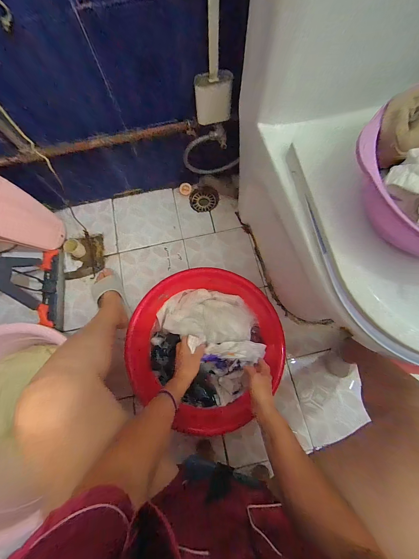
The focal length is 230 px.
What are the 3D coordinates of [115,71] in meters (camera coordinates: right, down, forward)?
(-0.225, -0.496, 0.538)

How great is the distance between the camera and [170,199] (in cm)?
89.2

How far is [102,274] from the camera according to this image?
779mm

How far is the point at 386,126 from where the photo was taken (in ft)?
0.975

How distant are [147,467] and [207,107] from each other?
0.797 meters

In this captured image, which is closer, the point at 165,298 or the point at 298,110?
the point at 298,110

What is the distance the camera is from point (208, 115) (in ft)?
2.047

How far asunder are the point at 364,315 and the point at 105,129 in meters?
0.776

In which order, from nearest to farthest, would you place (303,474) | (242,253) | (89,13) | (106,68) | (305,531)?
(305,531), (303,474), (89,13), (106,68), (242,253)

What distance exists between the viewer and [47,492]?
0.296 m

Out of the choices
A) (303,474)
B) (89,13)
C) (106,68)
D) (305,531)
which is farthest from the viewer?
(106,68)

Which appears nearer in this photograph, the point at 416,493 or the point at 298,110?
the point at 416,493

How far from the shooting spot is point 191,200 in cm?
89.5

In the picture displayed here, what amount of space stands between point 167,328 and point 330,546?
52.6 centimetres

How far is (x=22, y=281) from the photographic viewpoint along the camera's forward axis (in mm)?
806

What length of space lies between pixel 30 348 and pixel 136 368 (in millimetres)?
336

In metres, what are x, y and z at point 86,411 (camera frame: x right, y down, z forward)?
(-0.190, 0.204, 0.350)

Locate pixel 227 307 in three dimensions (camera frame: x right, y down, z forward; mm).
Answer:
(52, 84, 675)

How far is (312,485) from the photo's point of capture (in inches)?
12.57

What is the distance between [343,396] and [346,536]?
1.539 ft

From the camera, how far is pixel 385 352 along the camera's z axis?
13.64 inches

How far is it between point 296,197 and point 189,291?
40.9 cm

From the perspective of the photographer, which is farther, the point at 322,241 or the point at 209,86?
the point at 209,86
